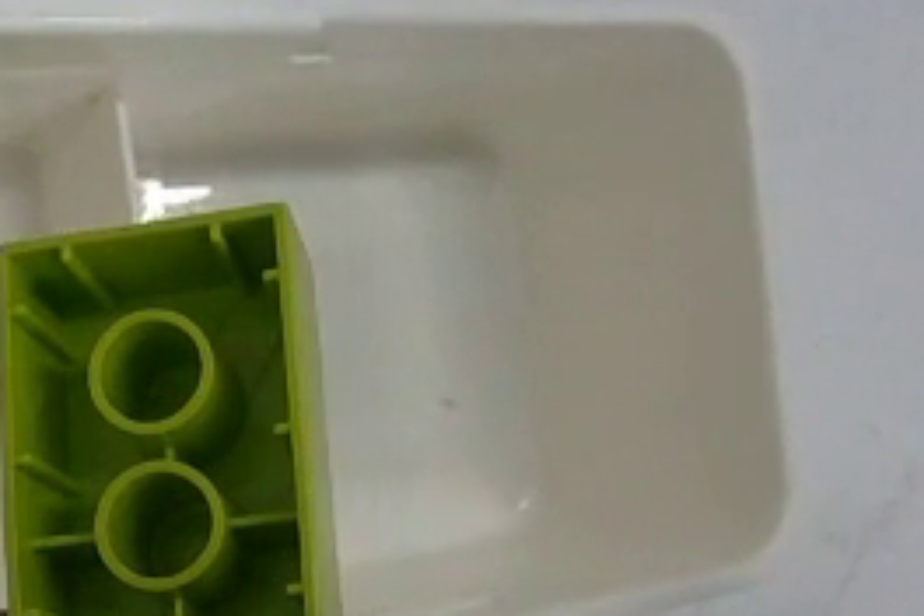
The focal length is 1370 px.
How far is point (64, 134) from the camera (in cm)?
21.2
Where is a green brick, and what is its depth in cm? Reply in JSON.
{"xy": [169, 547], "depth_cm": 14.7}
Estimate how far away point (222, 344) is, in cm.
15.0
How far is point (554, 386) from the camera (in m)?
0.278
